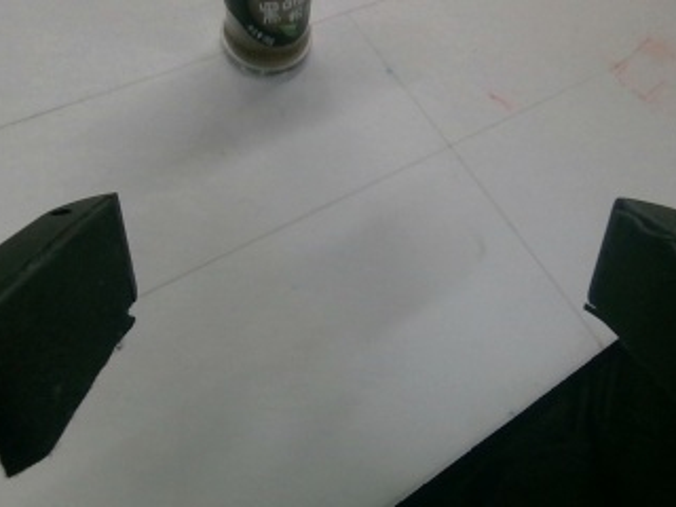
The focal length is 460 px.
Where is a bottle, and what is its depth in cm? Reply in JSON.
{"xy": [267, 30], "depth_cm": 19.1}
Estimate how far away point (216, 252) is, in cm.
17.7
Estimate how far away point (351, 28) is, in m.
0.232
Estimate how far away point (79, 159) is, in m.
0.184
